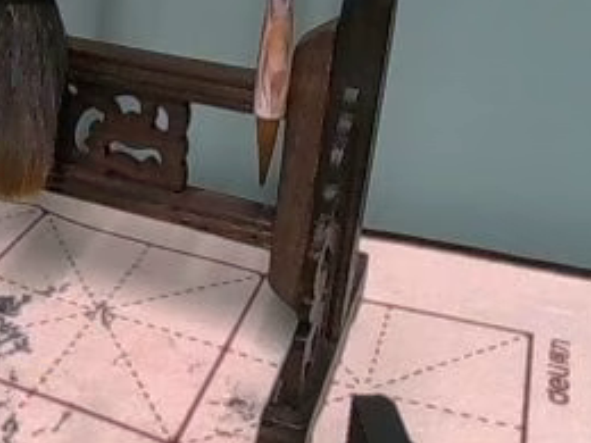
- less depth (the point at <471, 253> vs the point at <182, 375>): The point at <182, 375>.
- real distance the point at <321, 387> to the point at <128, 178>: 92 millimetres.
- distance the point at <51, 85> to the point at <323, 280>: 101 millimetres.
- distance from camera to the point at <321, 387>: 286 millimetres.
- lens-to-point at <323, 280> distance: 274 millimetres.
